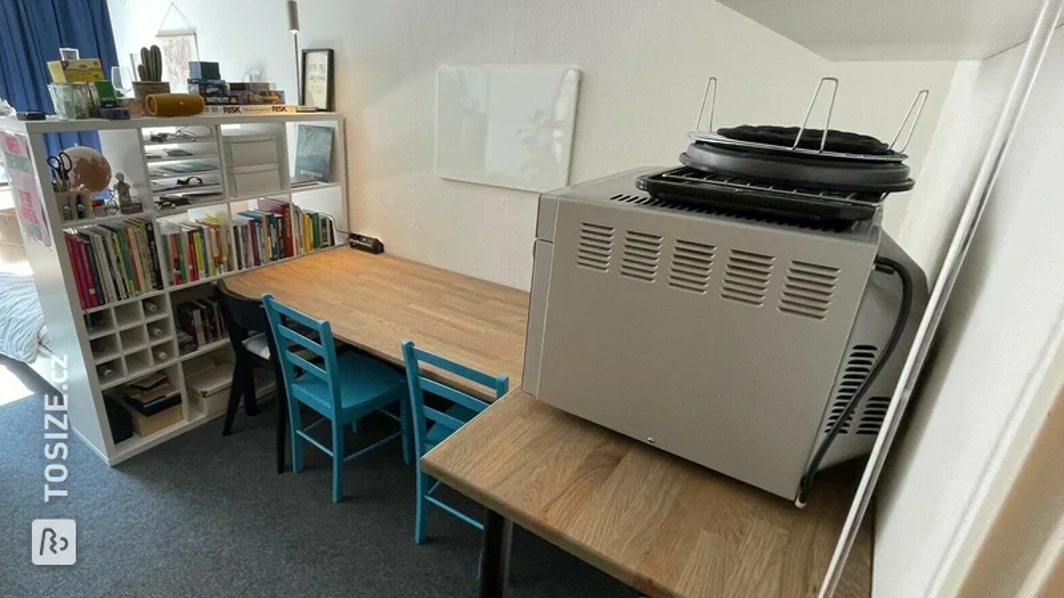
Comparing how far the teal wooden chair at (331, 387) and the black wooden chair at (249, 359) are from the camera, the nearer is the teal wooden chair.
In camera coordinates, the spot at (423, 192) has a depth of 8.7 feet.
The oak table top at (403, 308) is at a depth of 7.6 feet.
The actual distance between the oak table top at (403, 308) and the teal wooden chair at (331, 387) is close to 1.3 feet.
